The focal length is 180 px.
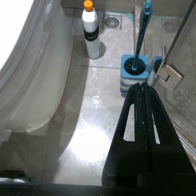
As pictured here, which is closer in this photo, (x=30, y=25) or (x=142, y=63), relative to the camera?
(x=30, y=25)

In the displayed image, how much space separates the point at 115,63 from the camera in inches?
32.62

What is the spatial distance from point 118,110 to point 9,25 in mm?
490

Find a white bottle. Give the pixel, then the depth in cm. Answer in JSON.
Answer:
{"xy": [91, 29], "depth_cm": 68.3}

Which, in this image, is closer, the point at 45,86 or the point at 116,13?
the point at 45,86

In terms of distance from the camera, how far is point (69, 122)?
74.3 centimetres

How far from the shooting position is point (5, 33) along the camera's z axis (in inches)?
14.32

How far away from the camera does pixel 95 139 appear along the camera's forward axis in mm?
708

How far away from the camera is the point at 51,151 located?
0.71 meters

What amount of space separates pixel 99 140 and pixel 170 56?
437mm

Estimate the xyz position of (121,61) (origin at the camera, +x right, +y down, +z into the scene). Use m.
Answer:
(0.089, -0.134, 0.634)

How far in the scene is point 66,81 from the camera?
80.9 centimetres

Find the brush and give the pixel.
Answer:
[141, 35]

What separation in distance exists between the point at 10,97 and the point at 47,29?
199mm

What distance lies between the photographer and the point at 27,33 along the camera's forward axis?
38.0cm

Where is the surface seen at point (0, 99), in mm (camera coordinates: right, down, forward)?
(-188, 3, 372)

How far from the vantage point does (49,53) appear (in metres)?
0.57

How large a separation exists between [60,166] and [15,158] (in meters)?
0.18
